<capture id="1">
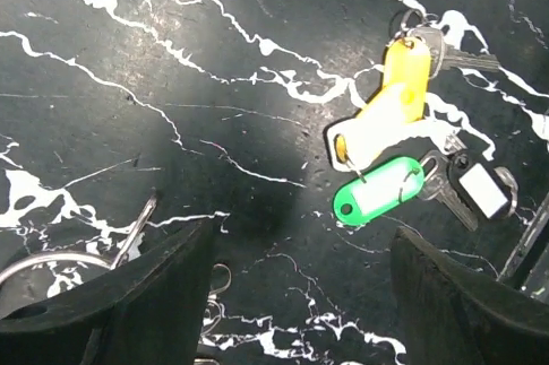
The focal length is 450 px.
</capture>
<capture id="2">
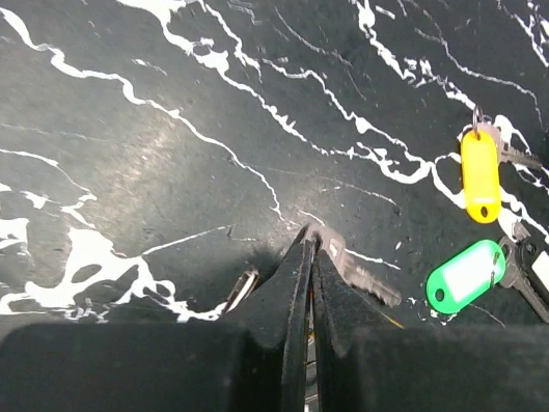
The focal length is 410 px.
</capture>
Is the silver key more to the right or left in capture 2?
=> Right.
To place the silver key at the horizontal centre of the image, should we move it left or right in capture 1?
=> Left.
